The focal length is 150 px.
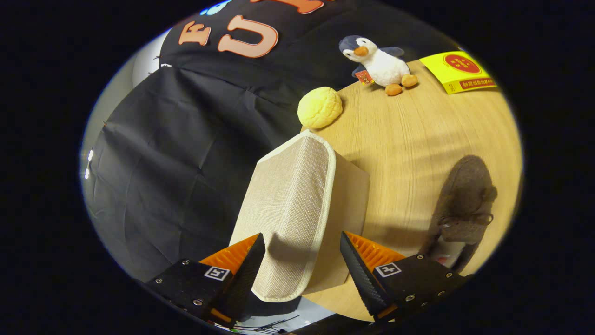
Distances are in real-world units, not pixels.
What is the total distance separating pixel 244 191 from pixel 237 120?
460mm

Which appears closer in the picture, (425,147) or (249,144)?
(425,147)

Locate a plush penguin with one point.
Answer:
(379, 63)

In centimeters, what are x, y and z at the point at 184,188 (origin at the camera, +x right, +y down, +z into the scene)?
(-57.8, 8.3, 58.8)

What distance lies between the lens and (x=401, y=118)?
0.280m

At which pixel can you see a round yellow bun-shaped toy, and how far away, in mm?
[320, 107], 421 mm

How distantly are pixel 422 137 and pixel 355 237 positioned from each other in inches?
10.32

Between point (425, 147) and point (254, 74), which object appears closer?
point (425, 147)

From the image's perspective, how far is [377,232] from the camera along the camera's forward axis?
237 mm

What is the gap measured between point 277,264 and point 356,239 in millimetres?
84

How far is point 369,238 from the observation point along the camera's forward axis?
0.803 ft

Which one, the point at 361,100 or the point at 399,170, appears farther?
the point at 361,100

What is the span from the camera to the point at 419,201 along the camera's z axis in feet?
0.641

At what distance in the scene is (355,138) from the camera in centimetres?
38.6

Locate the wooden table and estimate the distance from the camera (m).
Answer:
[418, 139], 0.231 m

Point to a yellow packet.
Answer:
[460, 70]

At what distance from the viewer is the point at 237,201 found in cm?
73.8

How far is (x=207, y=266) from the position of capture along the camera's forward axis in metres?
0.066

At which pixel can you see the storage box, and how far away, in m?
(297,204), 0.154 m

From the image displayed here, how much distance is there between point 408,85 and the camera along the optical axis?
263 millimetres

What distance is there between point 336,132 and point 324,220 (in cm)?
38.0

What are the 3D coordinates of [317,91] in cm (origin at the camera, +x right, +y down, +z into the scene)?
(4.8, -30.0, 41.8)
